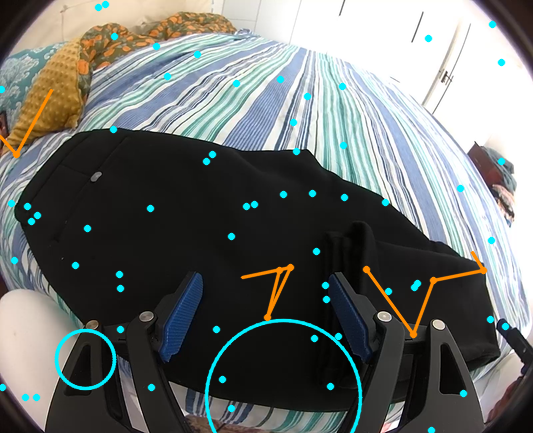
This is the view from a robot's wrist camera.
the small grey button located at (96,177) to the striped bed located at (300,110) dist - 14.1 in
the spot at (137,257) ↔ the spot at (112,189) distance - 2.4 in
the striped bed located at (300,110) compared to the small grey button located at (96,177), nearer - The small grey button
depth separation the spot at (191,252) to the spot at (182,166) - 1.0 in
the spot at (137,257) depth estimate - 4.7 in
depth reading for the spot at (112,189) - 5.1 in
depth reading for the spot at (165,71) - 15.0 in
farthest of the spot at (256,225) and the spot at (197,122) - The spot at (197,122)
